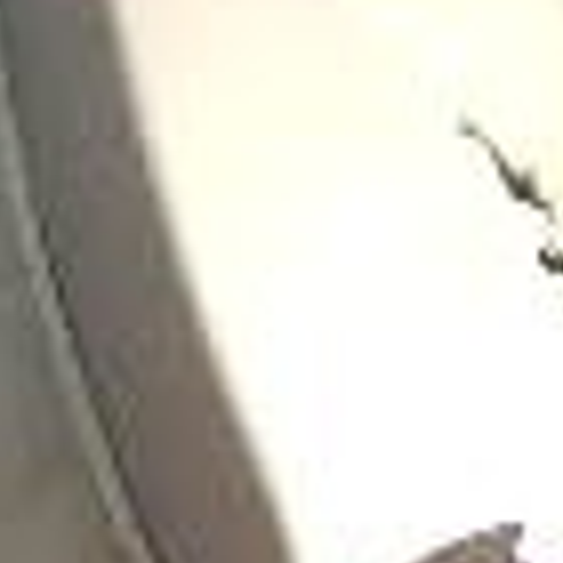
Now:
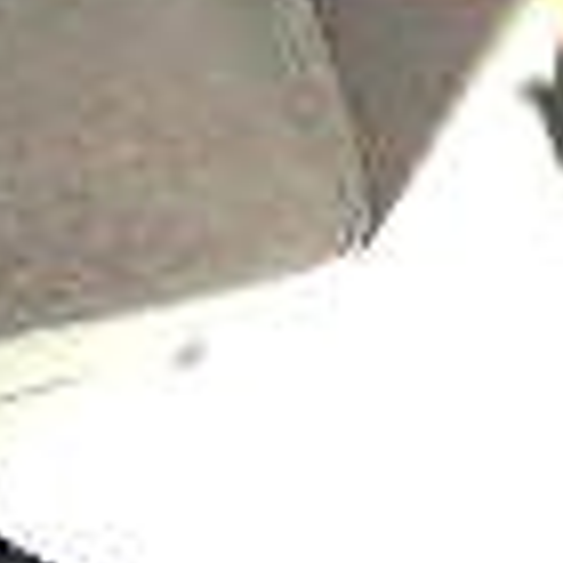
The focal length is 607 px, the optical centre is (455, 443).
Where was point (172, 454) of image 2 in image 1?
out of view
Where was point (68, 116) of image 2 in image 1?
out of view
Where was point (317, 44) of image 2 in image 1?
out of view
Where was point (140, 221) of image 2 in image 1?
out of view
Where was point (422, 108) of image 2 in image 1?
out of view
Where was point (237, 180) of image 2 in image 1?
out of view
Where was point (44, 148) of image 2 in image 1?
out of view
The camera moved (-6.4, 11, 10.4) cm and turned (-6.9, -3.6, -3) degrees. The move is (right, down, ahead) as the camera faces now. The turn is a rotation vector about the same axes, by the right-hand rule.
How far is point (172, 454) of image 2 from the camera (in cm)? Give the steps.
In image 1: out of view, so can't triangulate
Depth by eye ≈ 18.1 cm
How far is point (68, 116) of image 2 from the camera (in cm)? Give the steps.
In image 1: out of view, so can't triangulate
Depth by eye ≈ 6.5 cm
